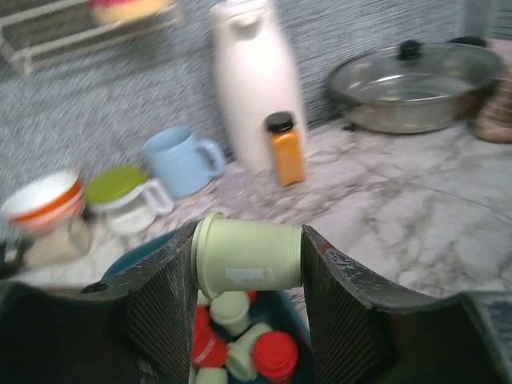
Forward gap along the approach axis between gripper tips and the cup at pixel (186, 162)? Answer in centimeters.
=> 26.5 centimeters
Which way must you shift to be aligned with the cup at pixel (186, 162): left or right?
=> left
